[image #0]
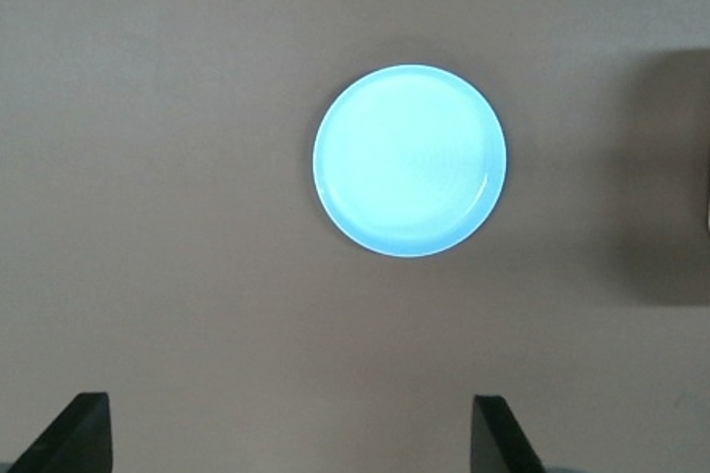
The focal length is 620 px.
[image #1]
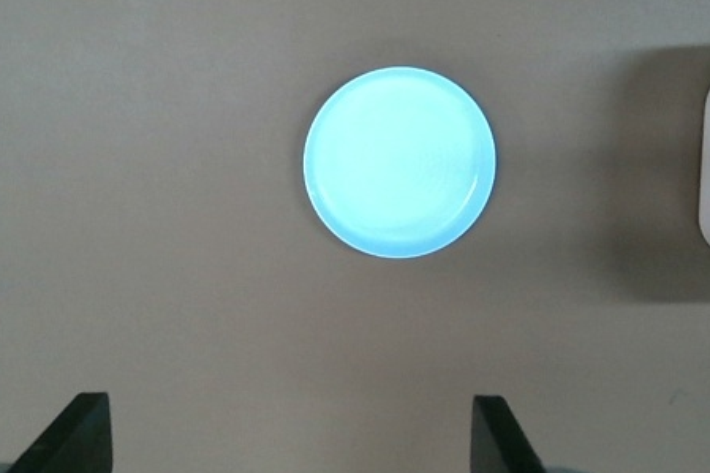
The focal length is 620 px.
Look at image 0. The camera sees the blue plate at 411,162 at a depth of 0.61 m.
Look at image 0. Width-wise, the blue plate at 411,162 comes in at 0.19 m.
